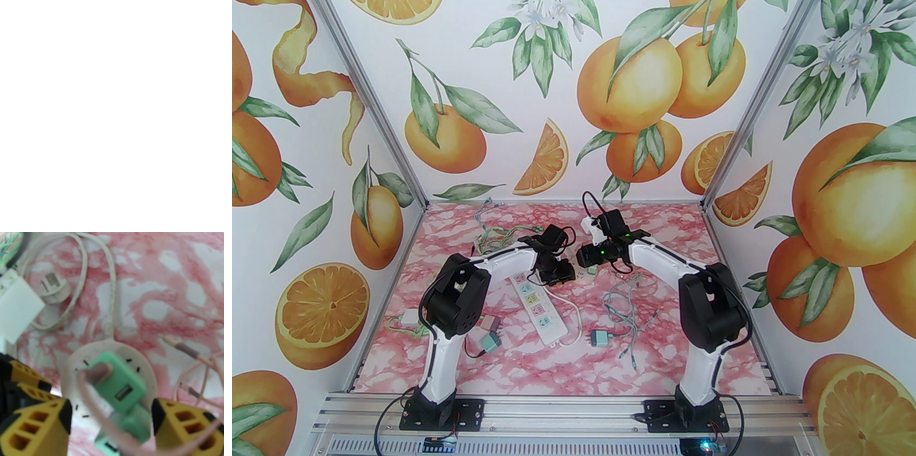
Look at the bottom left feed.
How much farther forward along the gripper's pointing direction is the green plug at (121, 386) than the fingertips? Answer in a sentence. Ignoring sideways offset, the green plug at (121, 386) is ahead of the fingertips along the tool axis by 2.4 centimetres.
